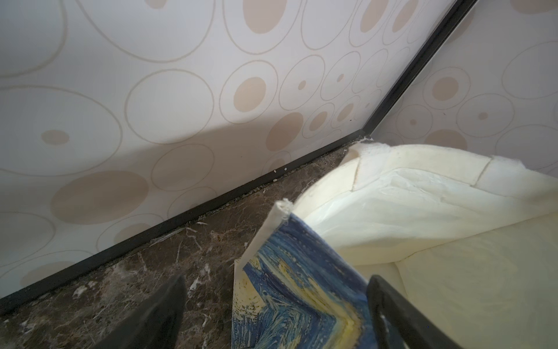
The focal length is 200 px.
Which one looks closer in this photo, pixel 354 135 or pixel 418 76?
pixel 418 76

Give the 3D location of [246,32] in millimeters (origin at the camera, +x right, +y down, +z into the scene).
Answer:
(-35, -153, 226)

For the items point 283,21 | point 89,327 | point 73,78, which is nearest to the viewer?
point 73,78

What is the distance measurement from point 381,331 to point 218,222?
35.1 centimetres

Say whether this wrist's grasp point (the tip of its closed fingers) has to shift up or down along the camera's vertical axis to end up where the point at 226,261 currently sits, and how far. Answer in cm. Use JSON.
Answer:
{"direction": "down", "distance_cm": 10.0}

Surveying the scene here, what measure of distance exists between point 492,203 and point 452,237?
7.3 cm

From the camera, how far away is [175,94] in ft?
0.751

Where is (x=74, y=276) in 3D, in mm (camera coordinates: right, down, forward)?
(-312, 148, 300)

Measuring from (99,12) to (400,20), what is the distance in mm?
479

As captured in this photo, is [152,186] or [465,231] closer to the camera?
[465,231]

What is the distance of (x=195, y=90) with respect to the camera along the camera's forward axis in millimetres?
239

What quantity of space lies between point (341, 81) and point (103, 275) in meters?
0.548

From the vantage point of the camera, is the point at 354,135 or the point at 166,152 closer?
the point at 166,152

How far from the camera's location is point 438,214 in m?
0.240

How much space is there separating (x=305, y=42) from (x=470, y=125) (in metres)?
0.544

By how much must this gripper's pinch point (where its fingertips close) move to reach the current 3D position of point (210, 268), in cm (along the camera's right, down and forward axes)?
(-11.8, 10.5, 25.0)

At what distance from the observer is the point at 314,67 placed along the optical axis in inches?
13.51

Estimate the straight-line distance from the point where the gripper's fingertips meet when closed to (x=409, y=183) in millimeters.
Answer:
187

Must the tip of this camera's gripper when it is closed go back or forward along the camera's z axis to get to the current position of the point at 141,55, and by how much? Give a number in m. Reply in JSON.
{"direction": "forward", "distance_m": 0.086}

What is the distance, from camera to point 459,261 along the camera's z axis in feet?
0.886

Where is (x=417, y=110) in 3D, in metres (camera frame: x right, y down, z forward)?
(0.442, -0.187, 0.613)

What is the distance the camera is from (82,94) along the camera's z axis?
17.6 centimetres

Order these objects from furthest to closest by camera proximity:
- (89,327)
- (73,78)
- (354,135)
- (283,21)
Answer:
(354,135)
(89,327)
(283,21)
(73,78)

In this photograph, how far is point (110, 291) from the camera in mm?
295

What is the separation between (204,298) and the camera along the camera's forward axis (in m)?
0.319

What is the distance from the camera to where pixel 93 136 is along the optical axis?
0.681 feet

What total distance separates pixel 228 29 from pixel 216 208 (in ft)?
1.023
